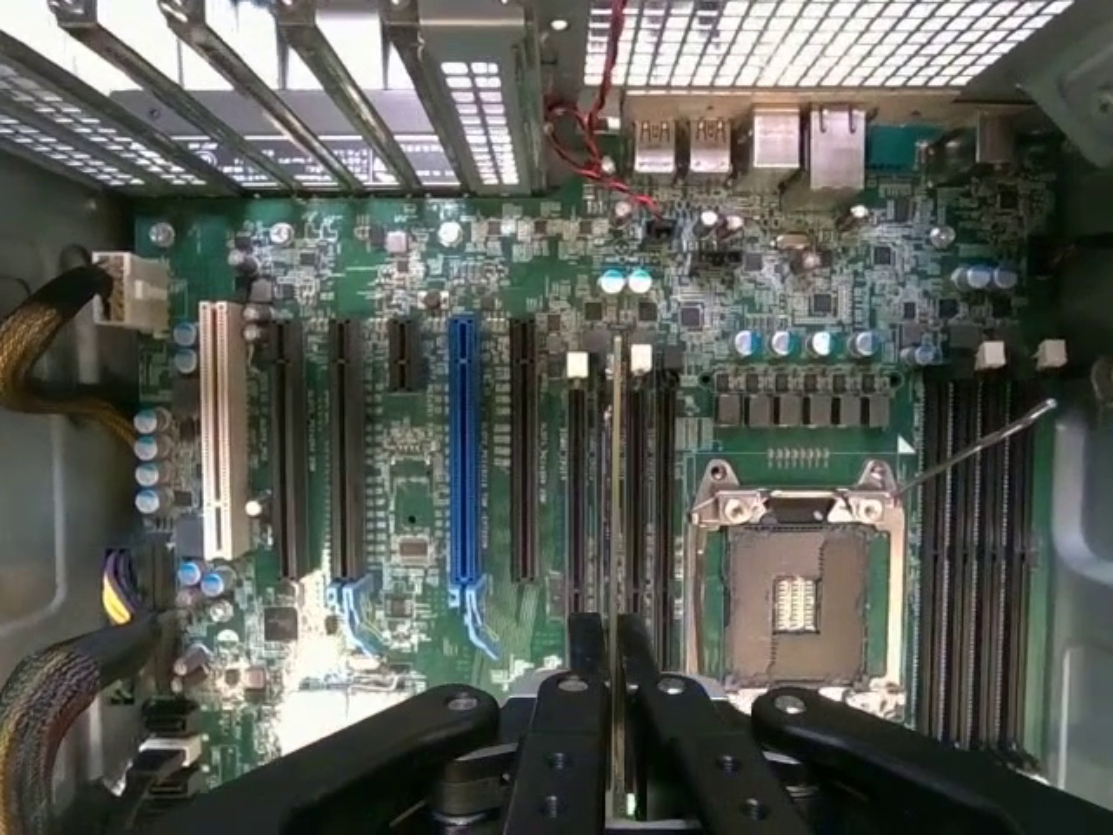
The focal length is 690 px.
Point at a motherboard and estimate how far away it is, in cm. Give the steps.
Pixel: (418, 505)
Opposite edges: (140, 477), (977, 435)
Apparent span = √((977 − 140)² + (477 − 435)²) = 838 px
Actual span ≈ 28.7 cm
Depth = focal length × actual span / apparent span = 690 × 28.7 / 838 = 23.6 cm
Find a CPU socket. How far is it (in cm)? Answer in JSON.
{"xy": [795, 601], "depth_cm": 24.0}
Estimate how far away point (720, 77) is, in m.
0.190
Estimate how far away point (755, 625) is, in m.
0.240
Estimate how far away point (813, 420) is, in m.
0.232
